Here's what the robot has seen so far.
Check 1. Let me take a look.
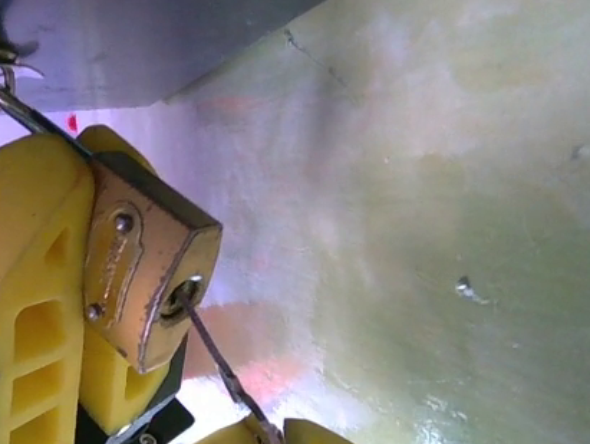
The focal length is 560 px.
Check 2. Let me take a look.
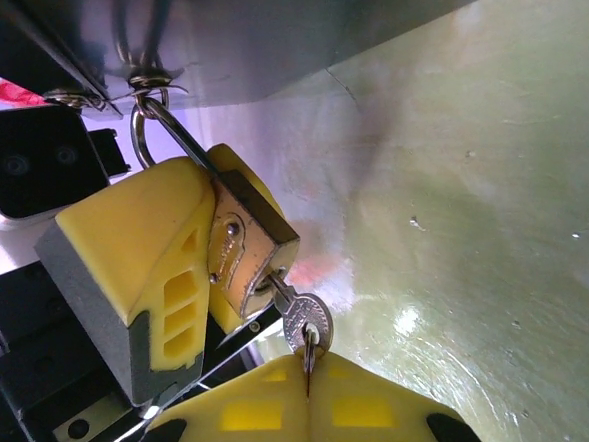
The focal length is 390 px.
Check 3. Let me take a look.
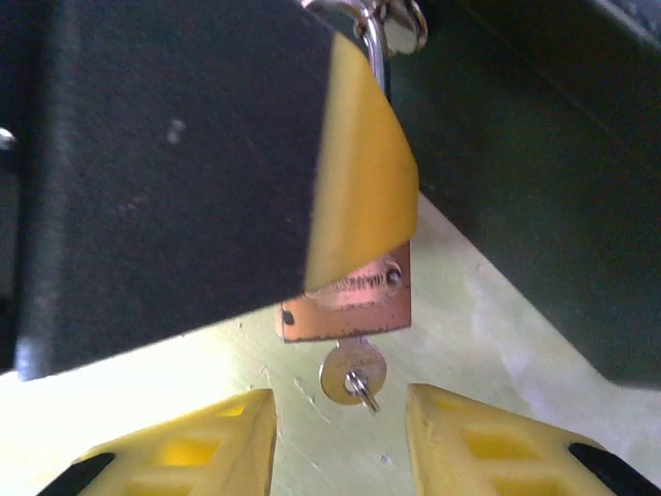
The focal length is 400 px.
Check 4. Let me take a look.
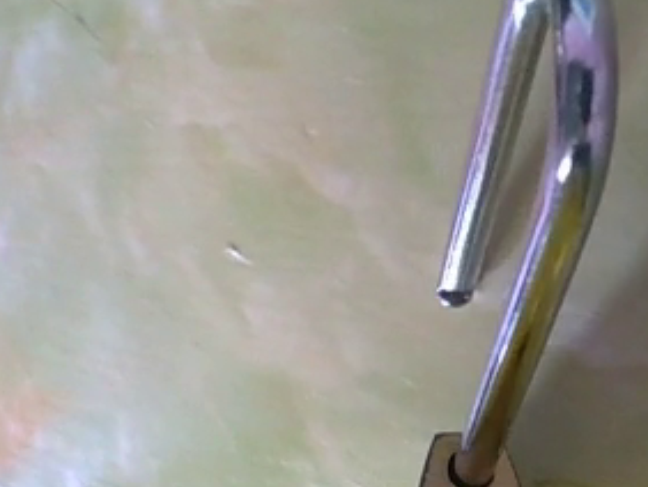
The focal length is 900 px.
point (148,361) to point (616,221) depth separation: 0.074 m
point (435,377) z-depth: 0.113 m
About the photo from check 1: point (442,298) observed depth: 0.086 m
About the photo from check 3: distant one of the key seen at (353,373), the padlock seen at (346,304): the key
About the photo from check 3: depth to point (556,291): 0.114 m
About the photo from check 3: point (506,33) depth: 0.072 m
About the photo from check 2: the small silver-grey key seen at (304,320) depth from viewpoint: 0.091 m
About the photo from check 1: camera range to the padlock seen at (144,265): 0.088 m
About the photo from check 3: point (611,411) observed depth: 0.121 m
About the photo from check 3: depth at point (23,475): 0.112 m
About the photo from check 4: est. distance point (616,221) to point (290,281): 0.053 m
